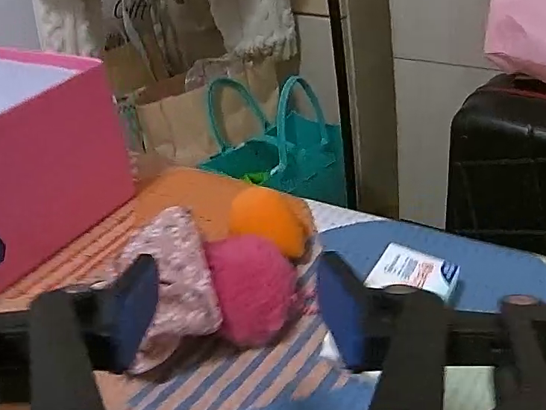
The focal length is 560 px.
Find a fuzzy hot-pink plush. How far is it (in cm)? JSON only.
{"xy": [253, 279], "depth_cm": 25.5}
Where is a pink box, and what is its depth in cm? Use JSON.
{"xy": [5, 141], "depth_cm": 31.4}
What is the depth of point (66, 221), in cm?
36.4
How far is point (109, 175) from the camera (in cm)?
39.0
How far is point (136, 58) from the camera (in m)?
1.531
